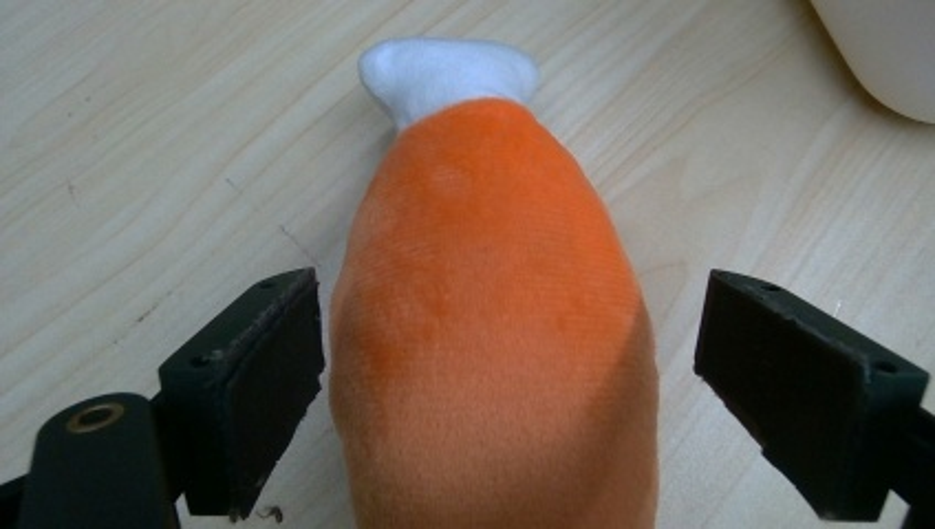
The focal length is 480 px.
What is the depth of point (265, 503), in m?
0.13
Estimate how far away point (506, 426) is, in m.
0.09
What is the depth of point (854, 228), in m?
0.15
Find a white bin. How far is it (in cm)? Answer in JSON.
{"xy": [880, 56], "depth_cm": 14.8}
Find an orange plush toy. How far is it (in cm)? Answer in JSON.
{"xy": [492, 307], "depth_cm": 9.3}
